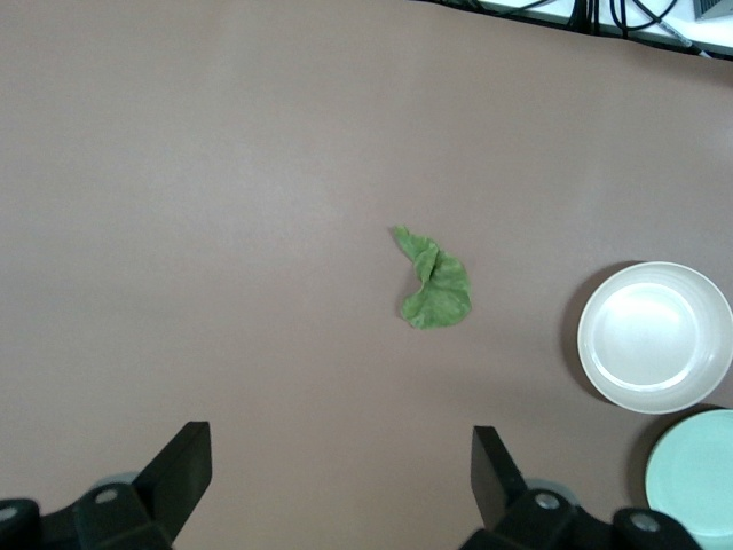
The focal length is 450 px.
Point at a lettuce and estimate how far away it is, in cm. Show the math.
Location: (435, 287)
Edge pixels: (428, 237), (438, 326)
Size in the image = sqrt((438 - 428)^2 + (326 - 237)^2) = 90 px
Real size: about 12.0 cm
Distance = focal length * real size / size in the image = 450 * 12.0 / 90 = 60.0 cm
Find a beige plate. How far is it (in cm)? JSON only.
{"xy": [655, 338], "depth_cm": 58.5}
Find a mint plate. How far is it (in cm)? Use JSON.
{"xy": [693, 481], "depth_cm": 59.1}
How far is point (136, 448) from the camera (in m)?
0.626
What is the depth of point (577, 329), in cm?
59.5
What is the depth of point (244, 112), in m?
0.599
